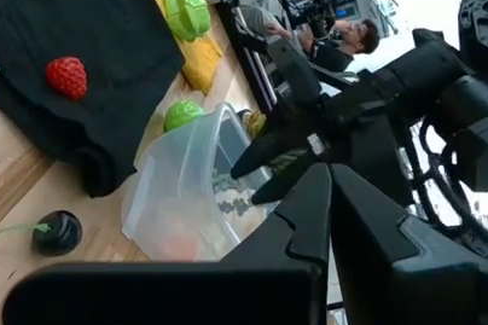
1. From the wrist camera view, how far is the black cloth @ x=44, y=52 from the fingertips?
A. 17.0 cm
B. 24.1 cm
B
